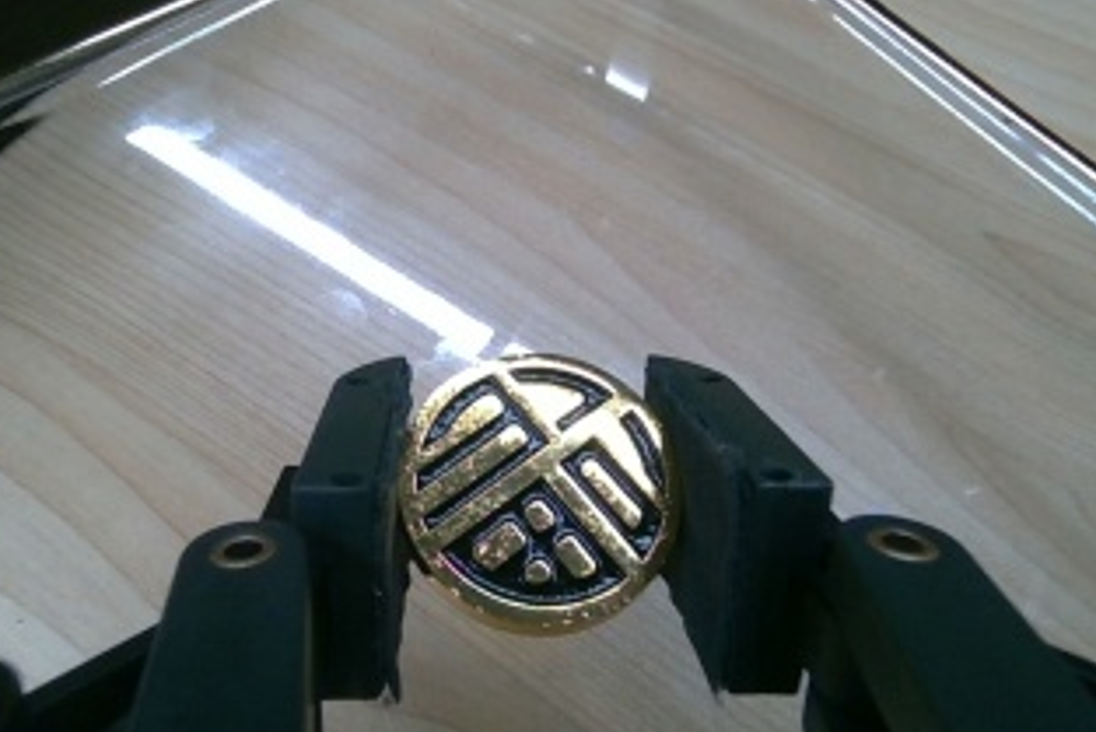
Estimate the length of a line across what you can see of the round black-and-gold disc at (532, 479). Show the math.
Physical size ≈ 3.3 cm
Endpoints: (514, 357), (556, 631)
Size in pixels = √((556 - 514)² + (631 - 357)²) = 277 px
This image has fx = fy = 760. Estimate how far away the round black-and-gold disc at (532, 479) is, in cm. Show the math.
Distance from the camera = focal length · physical size / size in pixels = 760 · 3.3 / 277 = 9.1 cm
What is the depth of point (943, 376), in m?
0.172
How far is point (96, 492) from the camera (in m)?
0.156
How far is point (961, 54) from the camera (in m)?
0.214
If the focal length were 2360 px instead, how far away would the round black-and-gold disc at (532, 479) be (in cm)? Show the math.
Distance from the camera = focal length · physical size / size in pixels = 2360 · 3.3 / 277 = 28.1 cm
